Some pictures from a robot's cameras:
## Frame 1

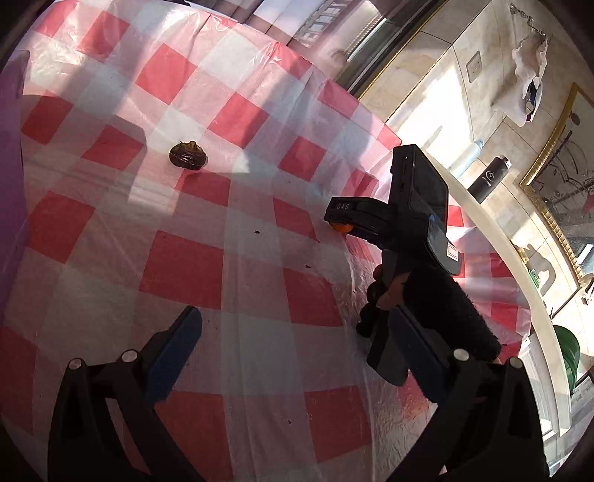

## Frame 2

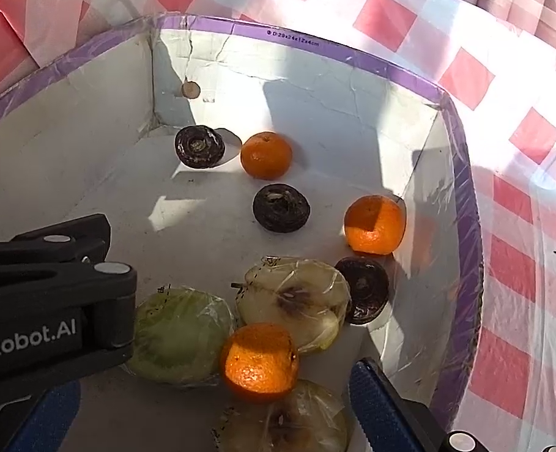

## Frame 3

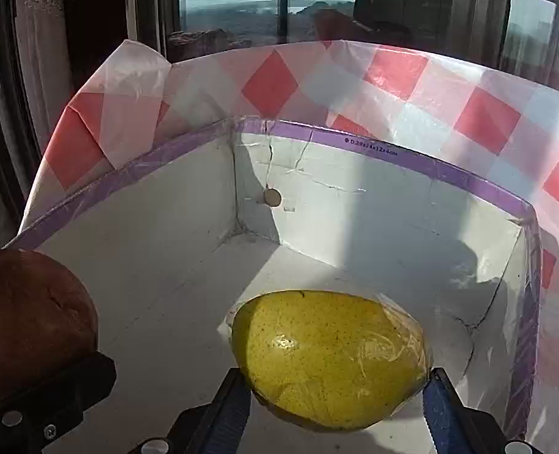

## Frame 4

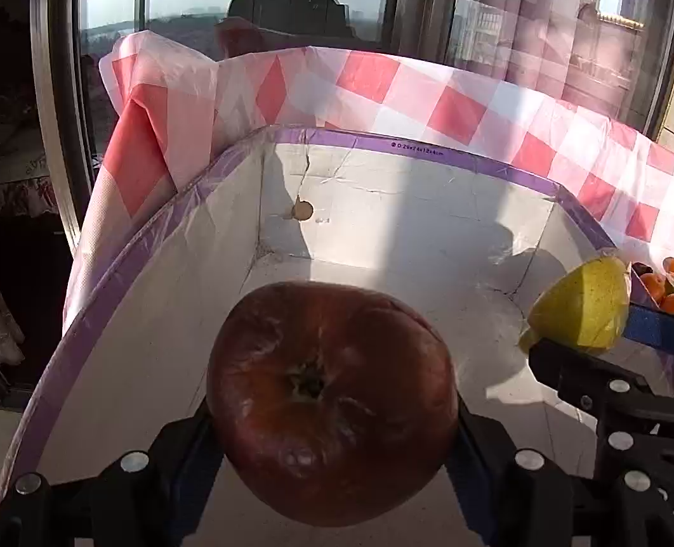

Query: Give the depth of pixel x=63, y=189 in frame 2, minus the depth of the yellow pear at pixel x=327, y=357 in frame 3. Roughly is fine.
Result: 16 cm.
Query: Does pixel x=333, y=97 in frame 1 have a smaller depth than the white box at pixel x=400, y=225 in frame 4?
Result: Yes.
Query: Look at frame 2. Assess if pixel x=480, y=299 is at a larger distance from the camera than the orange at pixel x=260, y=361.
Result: No.
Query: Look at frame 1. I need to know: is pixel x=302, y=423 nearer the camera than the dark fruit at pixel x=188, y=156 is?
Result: Yes.
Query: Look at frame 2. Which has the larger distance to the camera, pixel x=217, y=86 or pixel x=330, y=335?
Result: Pixel x=217, y=86.
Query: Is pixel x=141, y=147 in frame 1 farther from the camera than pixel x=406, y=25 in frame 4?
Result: No.
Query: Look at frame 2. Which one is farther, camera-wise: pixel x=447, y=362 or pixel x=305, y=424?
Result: Pixel x=305, y=424.
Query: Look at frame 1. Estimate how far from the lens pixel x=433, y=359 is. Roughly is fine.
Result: 7 cm.
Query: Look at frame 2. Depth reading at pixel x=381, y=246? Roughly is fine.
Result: 26 cm.
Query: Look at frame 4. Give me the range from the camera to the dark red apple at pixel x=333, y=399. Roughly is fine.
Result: 8 cm.
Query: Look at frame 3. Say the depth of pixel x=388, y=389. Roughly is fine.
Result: 9 cm.
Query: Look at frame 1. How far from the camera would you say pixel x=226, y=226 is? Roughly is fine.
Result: 20 cm.
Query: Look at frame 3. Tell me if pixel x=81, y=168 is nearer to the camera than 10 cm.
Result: No.
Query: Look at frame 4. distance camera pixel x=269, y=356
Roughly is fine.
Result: 8 cm.
